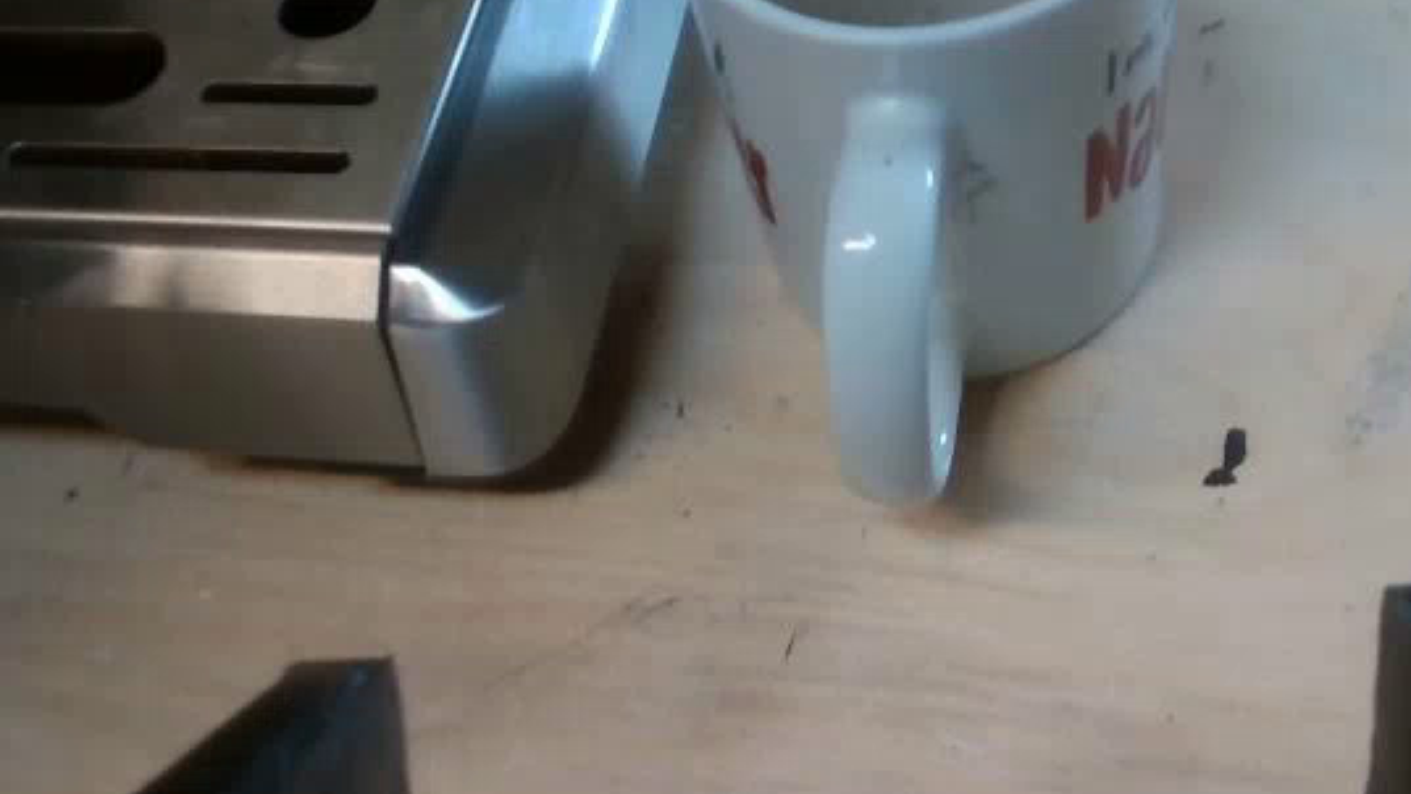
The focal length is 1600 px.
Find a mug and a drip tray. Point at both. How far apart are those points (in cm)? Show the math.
Mug: at (1026, 219), depth ≈ 27.3 cm
Drip tray: at (395, 56), depth ≈ 29.8 cm
Offset across the image ≈ 11.8 cm
Depth offset = 29.8 − 27.3 = 2.5 cm
Distance = √(offset across the image² + depth offset²) = √(11.8² + 2.5²) = 12.1 cm
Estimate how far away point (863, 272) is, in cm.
23.4
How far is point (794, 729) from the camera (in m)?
0.279
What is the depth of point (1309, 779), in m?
0.265
